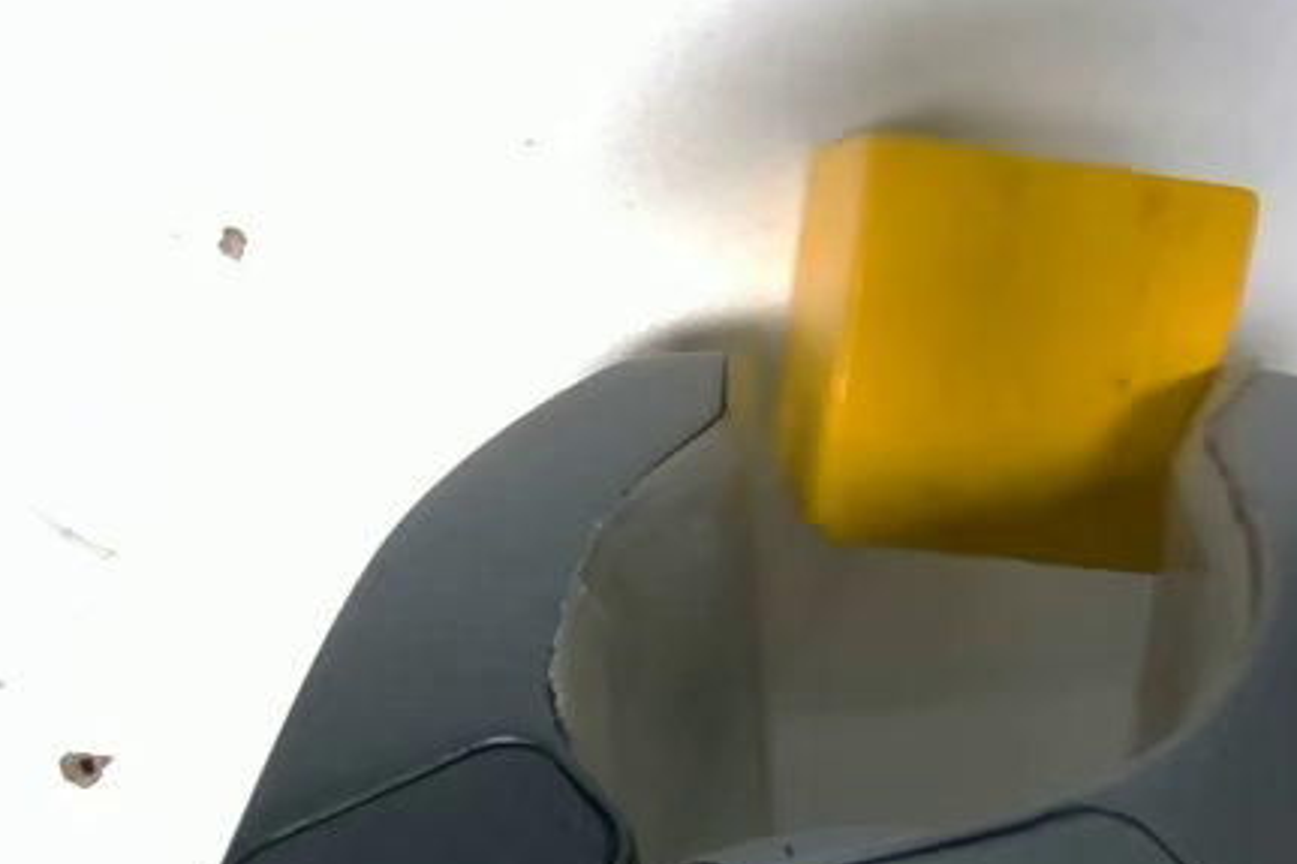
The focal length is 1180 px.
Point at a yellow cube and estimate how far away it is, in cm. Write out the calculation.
Pixel: (1018, 338)
Opposite edges: (977, 555), (1037, 162)
Size in the image = √((1037 - 977)² + (555 - 162)²) = 398 px
Real size ≈ 3.8 cm
Distance = focal length · real size / size in the image = 1180 · 3.8 / 398 = 11.3 cm
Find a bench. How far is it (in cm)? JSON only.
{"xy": [236, 22], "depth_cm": 13.8}
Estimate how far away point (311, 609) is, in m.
0.156
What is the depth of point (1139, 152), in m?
0.150
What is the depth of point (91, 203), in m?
0.142
